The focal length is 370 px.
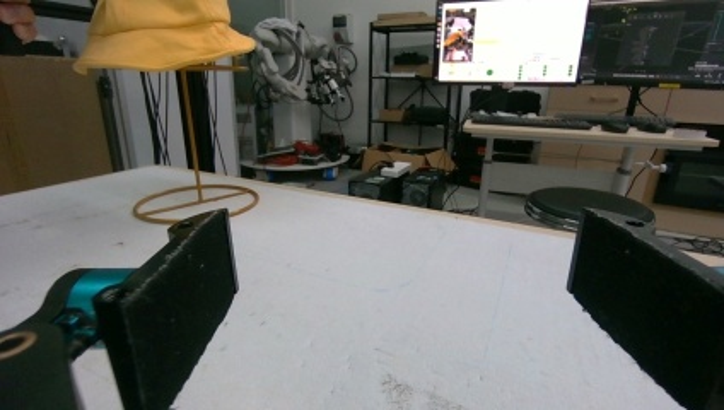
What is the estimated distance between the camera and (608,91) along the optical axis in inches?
82.41

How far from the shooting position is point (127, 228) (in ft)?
1.394

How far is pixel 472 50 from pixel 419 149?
1.334 meters

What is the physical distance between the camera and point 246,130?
3161mm

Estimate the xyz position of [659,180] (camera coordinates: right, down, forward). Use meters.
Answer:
(1.592, -0.129, 1.965)

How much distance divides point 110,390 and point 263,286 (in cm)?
12.6

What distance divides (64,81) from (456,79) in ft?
5.601

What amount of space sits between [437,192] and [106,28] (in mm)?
1696

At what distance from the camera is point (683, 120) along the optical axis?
6.341 feet

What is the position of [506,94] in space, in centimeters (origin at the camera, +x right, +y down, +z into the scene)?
(105.0, -79.5, 268.6)

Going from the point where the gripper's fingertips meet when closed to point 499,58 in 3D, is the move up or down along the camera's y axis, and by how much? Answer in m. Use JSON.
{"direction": "up", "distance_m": 0.640}

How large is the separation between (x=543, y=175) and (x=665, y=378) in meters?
1.878

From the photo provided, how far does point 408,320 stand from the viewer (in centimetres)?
27.0

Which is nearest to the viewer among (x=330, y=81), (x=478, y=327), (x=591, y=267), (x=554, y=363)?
(x=591, y=267)

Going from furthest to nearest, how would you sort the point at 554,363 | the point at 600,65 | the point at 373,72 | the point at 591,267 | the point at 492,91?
the point at 373,72, the point at 492,91, the point at 600,65, the point at 554,363, the point at 591,267

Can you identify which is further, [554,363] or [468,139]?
[468,139]

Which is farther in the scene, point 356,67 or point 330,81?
point 356,67

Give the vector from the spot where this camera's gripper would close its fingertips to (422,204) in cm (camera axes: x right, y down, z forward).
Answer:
(28.5, -0.7, 168.1)

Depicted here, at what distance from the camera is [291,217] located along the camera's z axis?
1.523 feet

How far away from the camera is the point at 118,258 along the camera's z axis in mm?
353

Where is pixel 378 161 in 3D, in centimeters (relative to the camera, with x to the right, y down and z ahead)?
(12.4, -32.0, 278.1)

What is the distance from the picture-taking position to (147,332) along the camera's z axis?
6.0 cm

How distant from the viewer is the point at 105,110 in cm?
172.9

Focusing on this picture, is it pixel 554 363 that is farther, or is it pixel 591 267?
pixel 554 363

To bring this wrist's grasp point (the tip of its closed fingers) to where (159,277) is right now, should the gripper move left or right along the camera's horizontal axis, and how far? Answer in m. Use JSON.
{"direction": "left", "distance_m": 0.044}

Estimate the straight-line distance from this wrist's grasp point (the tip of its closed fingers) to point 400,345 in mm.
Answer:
158

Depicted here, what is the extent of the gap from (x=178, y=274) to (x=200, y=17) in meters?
0.430
